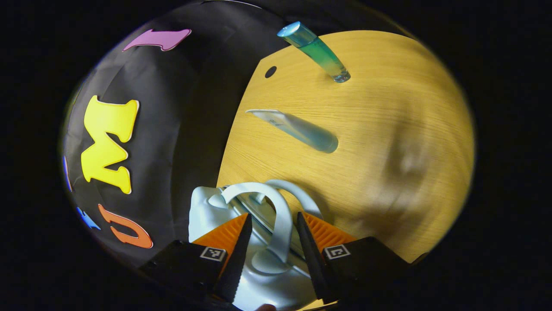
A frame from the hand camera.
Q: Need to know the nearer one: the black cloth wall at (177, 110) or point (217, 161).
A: The black cloth wall at (177, 110).
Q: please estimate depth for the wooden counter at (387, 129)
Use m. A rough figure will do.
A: Approx. 0.12 meters.
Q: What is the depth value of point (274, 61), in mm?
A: Approx. 330 millimeters.
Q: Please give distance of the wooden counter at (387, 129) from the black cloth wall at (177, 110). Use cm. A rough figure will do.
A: Approx. 47 centimeters.
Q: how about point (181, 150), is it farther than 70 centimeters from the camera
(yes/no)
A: No.
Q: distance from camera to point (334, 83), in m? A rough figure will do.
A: Approx. 0.18 meters.
